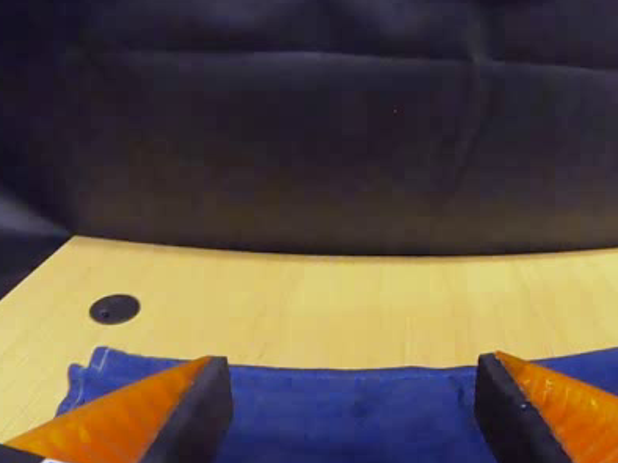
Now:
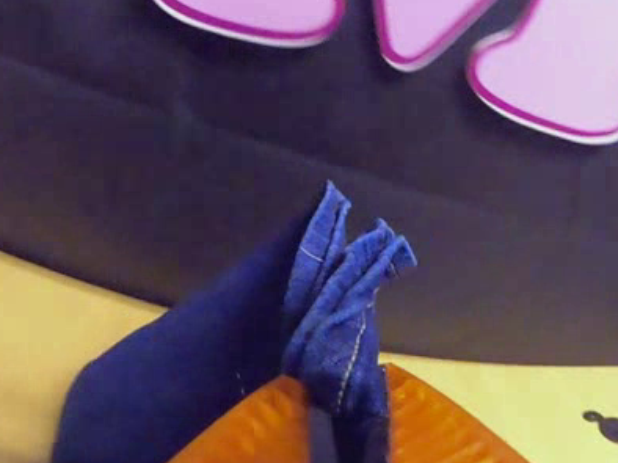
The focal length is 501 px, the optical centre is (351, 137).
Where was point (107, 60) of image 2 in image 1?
[408, 29]
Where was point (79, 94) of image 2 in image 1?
[385, 66]
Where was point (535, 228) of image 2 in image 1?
out of view
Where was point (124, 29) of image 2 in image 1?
[412, 0]
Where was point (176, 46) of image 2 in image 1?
[463, 3]
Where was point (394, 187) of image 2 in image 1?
out of view
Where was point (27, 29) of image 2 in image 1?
[321, 20]
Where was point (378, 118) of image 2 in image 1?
out of view
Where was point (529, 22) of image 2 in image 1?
out of view
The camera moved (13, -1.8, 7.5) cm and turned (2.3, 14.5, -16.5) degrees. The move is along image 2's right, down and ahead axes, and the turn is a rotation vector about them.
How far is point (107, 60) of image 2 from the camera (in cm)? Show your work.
Same point in image 1: (408, 29)
Lens distortion: too large to triangulate
Estimated depth: about 29.3 cm
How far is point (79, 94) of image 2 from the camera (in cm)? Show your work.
Same point in image 1: (385, 66)
Lens distortion: too large to triangulate
Estimated depth: about 30.3 cm
